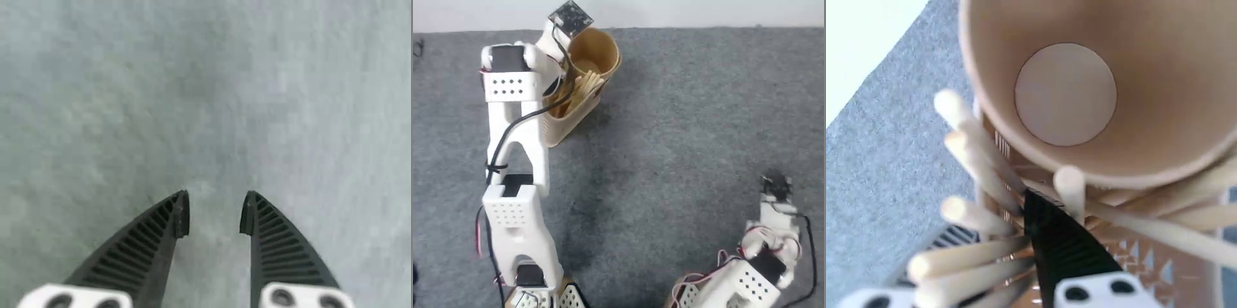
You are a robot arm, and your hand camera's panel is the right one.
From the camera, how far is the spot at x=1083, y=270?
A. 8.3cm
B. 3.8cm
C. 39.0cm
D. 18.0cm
A
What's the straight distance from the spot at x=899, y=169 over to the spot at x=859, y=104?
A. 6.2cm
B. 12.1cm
A
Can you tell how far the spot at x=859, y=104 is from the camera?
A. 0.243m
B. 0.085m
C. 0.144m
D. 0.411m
A
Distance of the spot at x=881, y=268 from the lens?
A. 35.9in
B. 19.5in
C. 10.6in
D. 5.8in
C
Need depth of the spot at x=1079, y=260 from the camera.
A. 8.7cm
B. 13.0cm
A
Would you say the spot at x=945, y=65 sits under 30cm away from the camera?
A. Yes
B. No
A
